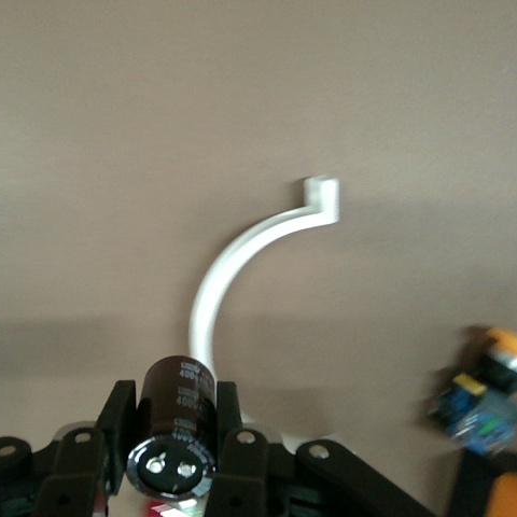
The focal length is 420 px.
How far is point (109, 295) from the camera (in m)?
0.257
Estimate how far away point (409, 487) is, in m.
0.298
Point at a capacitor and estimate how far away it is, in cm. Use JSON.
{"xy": [171, 462], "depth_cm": 12.1}
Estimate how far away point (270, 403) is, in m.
0.278
